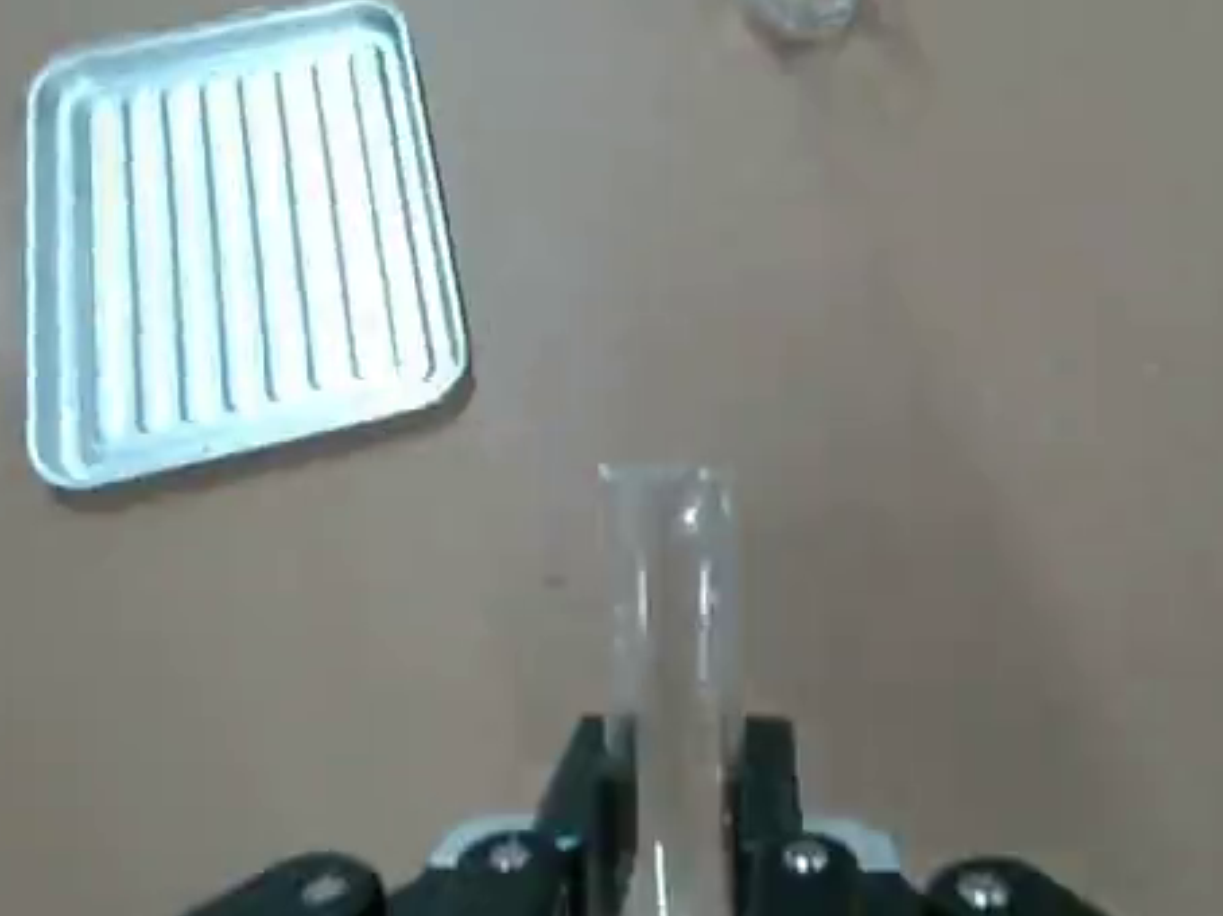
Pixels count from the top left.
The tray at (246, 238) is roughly 20 centimetres across.
